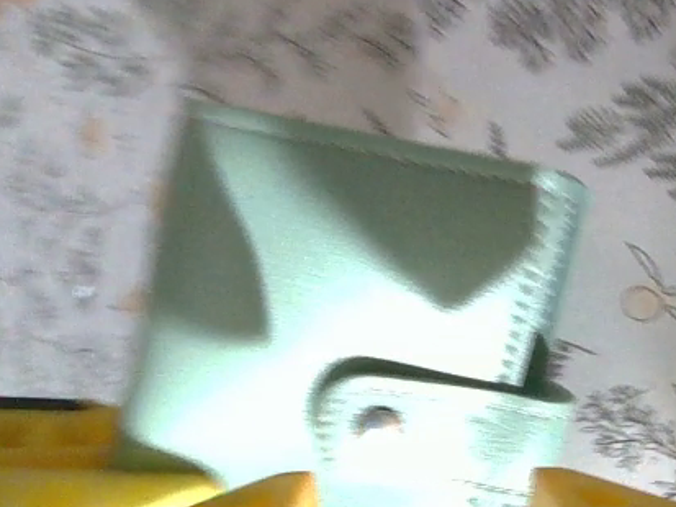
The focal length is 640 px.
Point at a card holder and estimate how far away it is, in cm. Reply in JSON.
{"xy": [352, 309], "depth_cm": 10.5}
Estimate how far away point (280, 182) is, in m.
0.103
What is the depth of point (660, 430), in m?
0.141
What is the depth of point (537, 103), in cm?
16.0
